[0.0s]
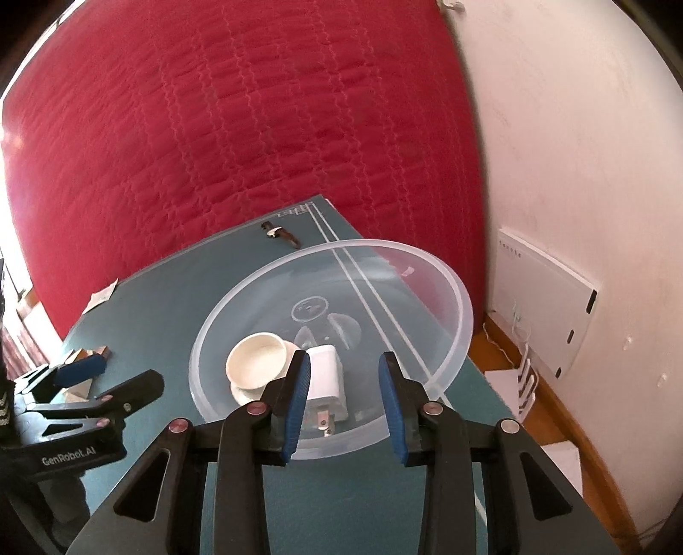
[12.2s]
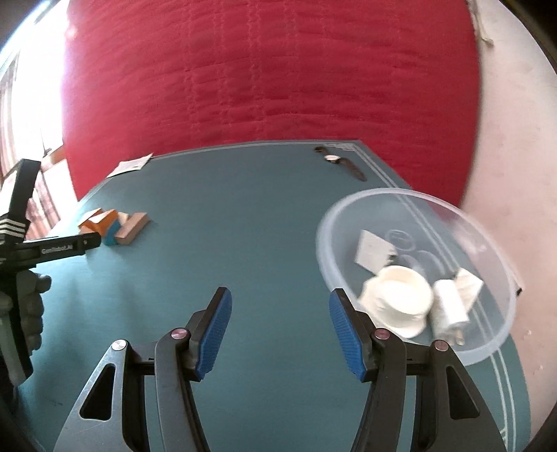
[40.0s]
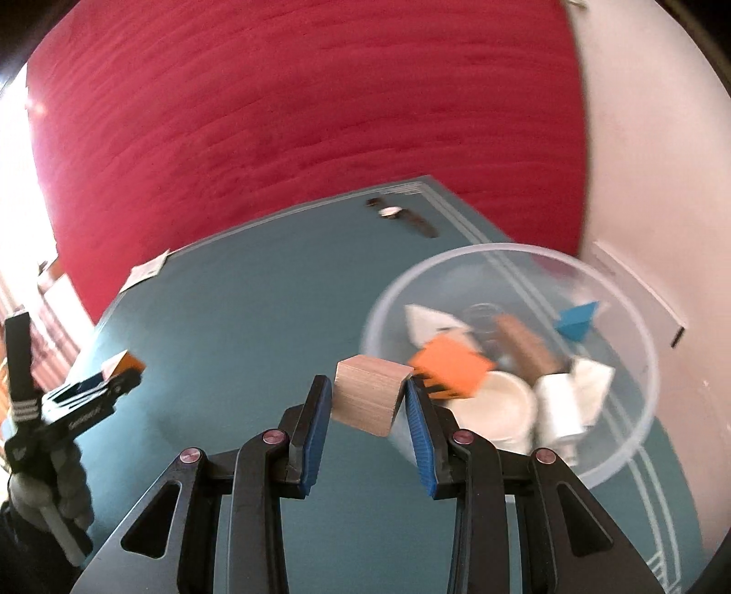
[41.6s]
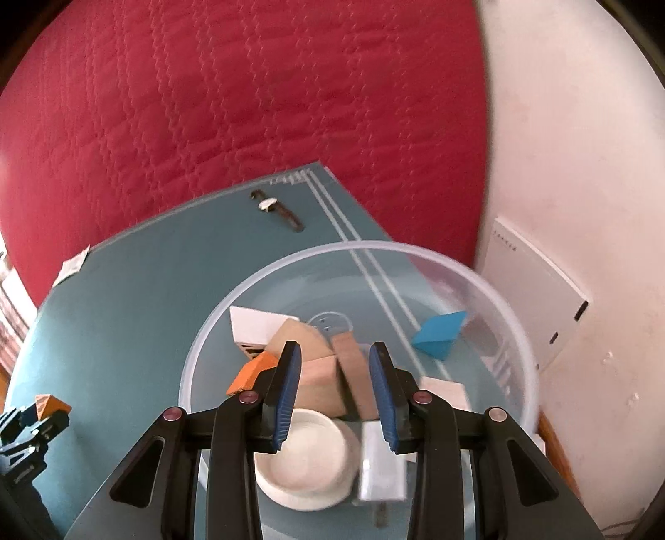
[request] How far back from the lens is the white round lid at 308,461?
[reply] 110 mm
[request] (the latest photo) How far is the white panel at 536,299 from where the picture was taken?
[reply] 563 mm
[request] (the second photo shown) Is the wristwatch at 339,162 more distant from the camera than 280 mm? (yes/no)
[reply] yes
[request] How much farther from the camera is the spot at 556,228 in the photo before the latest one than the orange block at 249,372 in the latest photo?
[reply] 495 mm
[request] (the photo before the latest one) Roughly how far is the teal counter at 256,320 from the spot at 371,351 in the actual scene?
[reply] 167 mm
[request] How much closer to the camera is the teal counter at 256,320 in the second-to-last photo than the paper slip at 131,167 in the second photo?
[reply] 216 mm
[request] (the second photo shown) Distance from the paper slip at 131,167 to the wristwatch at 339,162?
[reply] 581 mm
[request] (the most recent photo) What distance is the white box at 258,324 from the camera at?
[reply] 169 mm
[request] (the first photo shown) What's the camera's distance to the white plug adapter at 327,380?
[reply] 150 mm
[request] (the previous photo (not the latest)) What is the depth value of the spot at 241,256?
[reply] 434 mm
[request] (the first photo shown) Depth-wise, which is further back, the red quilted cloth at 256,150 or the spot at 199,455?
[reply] the red quilted cloth at 256,150
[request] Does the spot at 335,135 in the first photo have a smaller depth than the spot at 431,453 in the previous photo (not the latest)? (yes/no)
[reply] no
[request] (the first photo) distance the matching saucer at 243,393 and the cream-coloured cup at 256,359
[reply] 30 mm
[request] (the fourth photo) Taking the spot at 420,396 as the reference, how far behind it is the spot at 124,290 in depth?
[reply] 212 mm
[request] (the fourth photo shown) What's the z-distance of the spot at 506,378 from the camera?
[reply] 131 mm
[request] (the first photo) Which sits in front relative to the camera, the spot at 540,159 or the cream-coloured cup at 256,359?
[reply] the cream-coloured cup at 256,359
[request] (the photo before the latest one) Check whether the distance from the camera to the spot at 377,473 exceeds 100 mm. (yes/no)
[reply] yes
